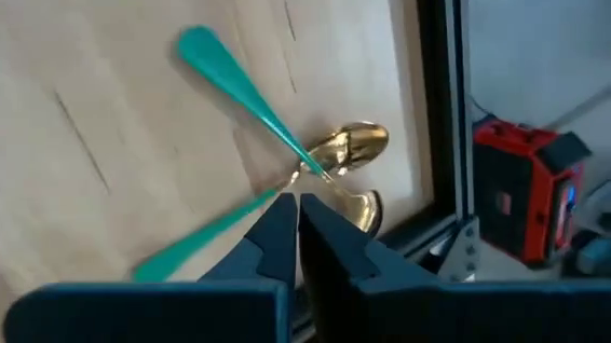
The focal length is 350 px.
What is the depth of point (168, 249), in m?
0.200
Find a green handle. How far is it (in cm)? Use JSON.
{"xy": [202, 50], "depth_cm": 17.2}
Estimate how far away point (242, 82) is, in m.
0.185
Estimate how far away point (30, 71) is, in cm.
14.6
